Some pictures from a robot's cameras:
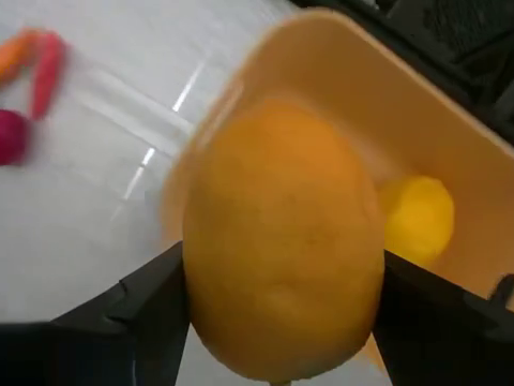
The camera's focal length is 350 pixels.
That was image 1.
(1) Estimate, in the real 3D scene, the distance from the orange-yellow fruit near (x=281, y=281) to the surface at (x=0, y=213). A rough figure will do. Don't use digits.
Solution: Twenty-two centimetres
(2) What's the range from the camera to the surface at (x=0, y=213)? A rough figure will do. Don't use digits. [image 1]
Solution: Twenty-two centimetres
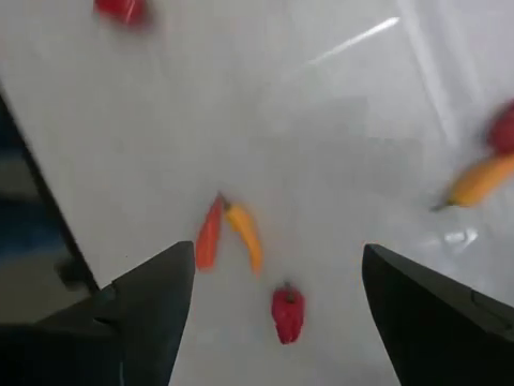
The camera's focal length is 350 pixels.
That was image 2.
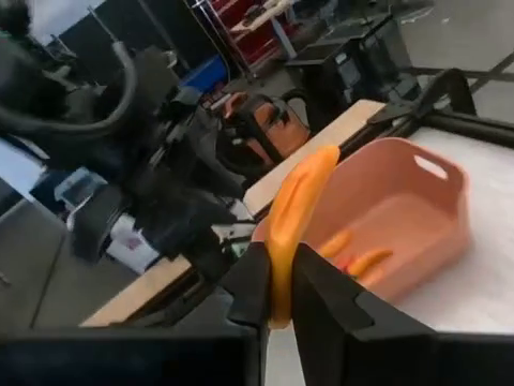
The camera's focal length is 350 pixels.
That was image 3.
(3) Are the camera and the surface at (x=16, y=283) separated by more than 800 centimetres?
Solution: No
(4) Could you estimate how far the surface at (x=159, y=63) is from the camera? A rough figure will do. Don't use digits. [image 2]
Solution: Twenty-four centimetres
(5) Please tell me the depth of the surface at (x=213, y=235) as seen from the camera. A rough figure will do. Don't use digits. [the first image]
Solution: Eight centimetres
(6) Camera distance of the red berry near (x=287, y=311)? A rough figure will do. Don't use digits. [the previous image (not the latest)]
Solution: Twenty-four centimetres
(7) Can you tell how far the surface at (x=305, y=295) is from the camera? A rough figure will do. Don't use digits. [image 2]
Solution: Twenty-six centimetres
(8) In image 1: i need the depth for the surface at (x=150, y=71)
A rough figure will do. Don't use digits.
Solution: Twenty-three centimetres
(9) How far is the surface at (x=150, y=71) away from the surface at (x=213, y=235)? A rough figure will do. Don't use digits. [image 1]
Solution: Nineteen centimetres
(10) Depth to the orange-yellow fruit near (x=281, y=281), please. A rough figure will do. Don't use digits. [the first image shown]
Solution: Eight centimetres
